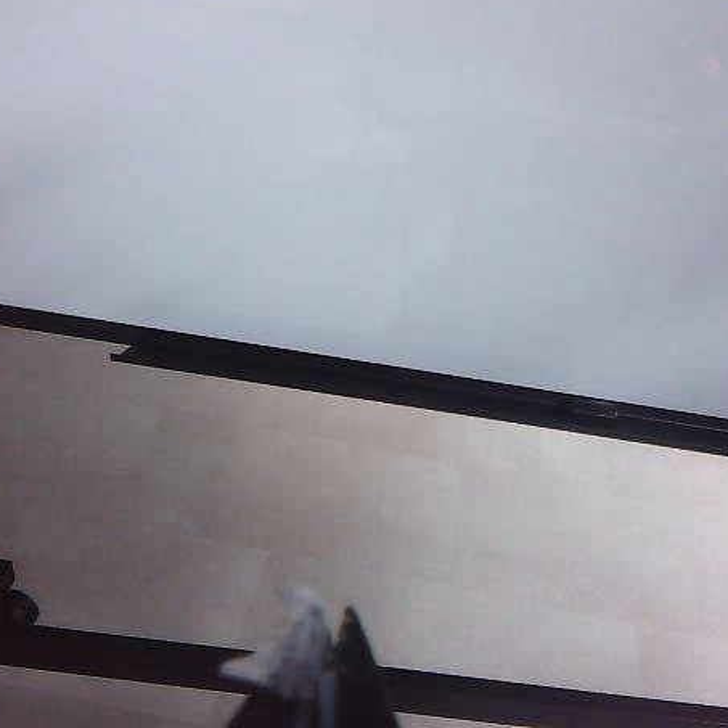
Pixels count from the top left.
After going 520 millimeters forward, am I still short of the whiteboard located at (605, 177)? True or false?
False
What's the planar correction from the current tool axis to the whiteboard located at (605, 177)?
Right 129 millimeters / down 46 millimeters
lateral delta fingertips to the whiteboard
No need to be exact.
Right 129 millimeters
